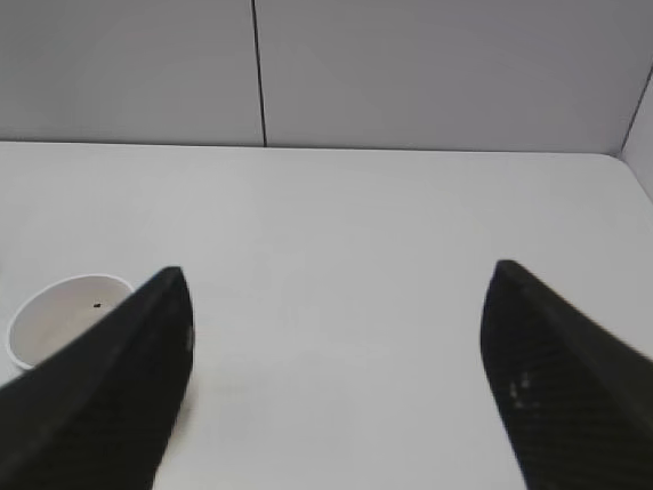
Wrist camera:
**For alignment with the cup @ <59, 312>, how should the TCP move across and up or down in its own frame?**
168 mm to the left, then 133 mm down

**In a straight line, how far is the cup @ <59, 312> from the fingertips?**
284 mm

